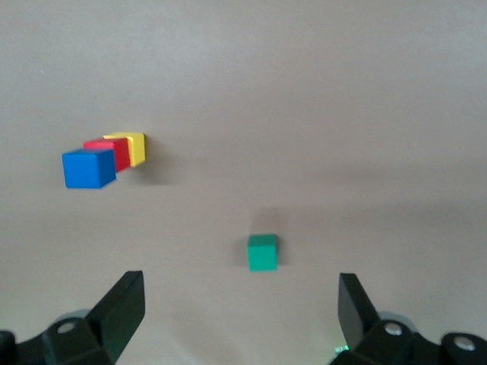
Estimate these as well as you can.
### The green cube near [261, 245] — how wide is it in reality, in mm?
Just about 51 millimeters.

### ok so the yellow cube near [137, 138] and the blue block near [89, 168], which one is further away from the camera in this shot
My answer is the yellow cube.

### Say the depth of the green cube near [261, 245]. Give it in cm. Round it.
58 centimeters or so.

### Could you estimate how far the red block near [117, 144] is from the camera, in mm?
The red block near [117, 144] sits about 499 millimeters away.

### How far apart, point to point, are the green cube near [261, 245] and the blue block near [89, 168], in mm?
300 millimeters

